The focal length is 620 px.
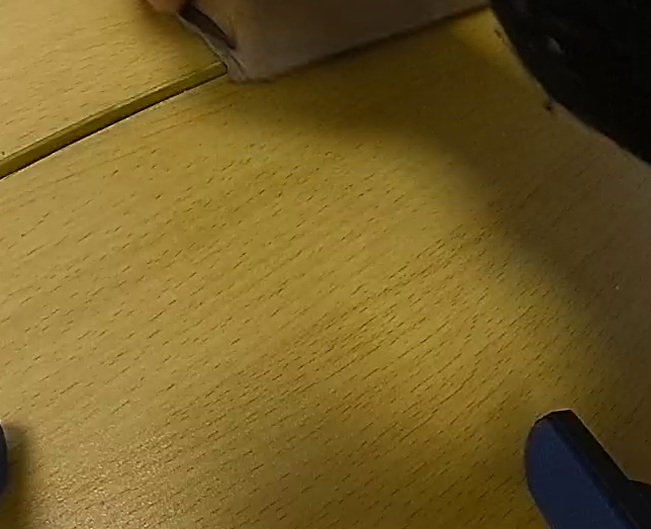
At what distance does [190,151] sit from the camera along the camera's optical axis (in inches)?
5.86

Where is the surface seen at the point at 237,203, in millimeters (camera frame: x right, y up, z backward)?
(-20, 14, -141)

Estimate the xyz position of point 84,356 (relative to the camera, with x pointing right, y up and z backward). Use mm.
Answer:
(-48, -19, -117)

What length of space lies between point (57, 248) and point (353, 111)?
0.08m

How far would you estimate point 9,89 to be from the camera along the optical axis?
6.19 inches

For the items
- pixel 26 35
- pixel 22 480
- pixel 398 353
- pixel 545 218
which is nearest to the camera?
pixel 22 480

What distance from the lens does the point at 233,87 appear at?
16.3cm

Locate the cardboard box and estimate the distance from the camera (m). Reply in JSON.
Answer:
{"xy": [329, 21], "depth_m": 0.161}

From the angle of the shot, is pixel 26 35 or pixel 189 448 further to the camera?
pixel 26 35

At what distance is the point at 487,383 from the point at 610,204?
0.07m

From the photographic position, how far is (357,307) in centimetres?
12.9

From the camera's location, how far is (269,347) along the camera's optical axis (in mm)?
122

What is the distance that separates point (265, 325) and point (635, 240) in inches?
3.77

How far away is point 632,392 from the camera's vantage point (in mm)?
122

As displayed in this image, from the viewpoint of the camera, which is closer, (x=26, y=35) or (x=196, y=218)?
(x=196, y=218)

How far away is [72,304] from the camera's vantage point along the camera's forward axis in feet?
0.40

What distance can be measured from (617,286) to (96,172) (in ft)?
0.42

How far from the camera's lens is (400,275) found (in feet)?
0.44
